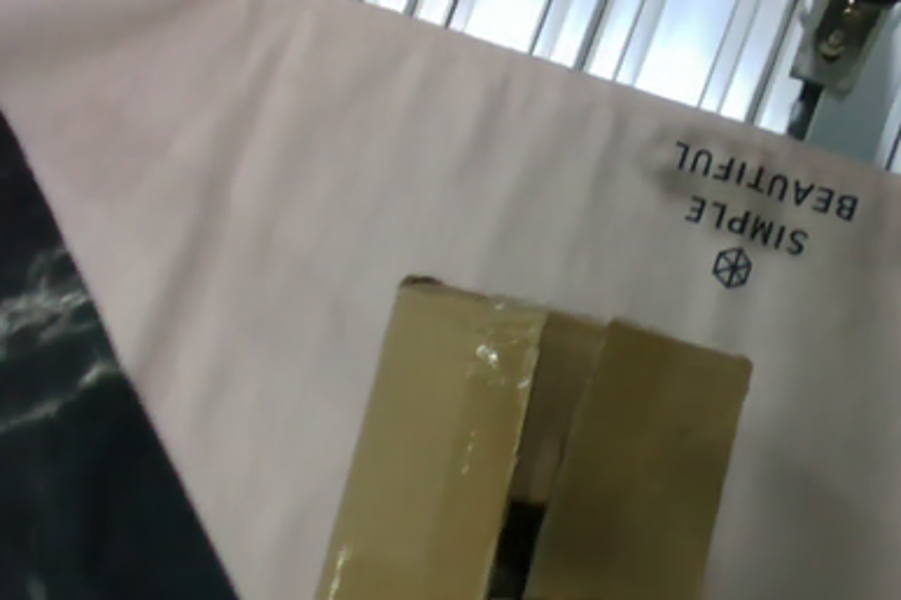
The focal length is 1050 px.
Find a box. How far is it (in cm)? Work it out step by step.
Position in the image: (554, 416)
Edge pixels: (350, 468), (706, 547)
Apparent span = √((706 - 350)² + (547 - 468)²) = 365 px
Physical span ≈ 10.6 cm
Distance = focal length · physical span / apparent span = 1050 · 10.6 / 365 = 30.5 cm
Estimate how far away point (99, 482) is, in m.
0.452
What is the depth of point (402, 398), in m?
0.309
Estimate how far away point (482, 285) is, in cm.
46.0
